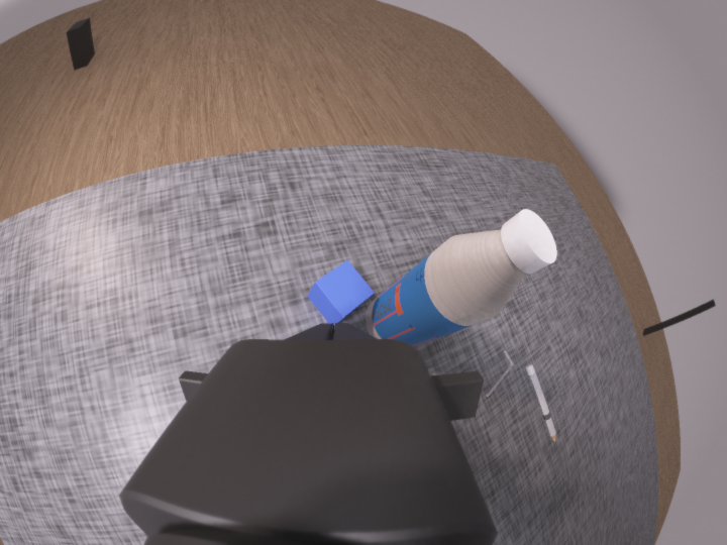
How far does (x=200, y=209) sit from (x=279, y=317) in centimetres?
12.8

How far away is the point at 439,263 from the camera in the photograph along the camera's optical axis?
0.155 metres

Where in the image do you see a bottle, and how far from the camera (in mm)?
(461, 282), 144 mm

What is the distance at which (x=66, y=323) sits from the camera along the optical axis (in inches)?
5.69

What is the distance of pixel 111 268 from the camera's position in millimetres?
180

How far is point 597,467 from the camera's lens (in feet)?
0.927

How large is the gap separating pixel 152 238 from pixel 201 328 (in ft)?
0.316

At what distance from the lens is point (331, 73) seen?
1.466 metres

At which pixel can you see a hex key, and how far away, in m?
(503, 374), 0.279 m

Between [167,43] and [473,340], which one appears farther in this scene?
[167,43]

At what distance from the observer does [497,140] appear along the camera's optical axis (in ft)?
6.161

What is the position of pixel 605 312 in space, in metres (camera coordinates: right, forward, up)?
(0.505, 0.441, -0.083)

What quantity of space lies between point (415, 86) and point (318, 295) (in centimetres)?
212.2

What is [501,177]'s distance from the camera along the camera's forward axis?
0.450 meters

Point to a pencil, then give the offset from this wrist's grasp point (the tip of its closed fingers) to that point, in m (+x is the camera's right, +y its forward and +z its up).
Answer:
[541, 401], offset (0.234, 0.146, -0.131)

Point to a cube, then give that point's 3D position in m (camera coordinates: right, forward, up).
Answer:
(339, 293), at (-0.018, 0.215, -0.016)

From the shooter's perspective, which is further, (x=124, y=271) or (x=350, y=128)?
(x=350, y=128)

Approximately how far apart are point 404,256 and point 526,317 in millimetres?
193

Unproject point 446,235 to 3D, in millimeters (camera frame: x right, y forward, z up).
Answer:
(100, 331, 44)

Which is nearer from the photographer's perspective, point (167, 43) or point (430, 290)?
point (430, 290)

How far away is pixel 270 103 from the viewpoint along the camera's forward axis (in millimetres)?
1169
